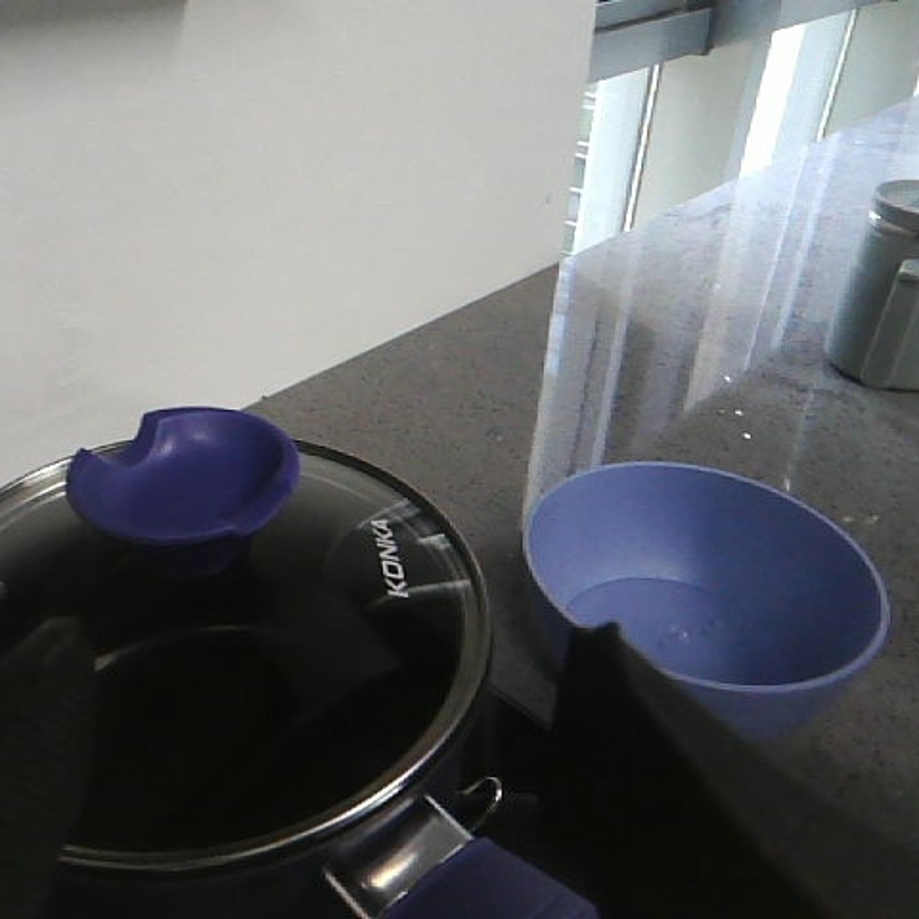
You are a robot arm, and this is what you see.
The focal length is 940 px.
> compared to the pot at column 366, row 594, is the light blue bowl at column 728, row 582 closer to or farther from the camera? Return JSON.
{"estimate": "farther"}
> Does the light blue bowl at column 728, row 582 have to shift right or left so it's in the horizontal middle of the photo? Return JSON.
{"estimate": "left"}
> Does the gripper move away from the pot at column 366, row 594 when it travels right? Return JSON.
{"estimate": false}
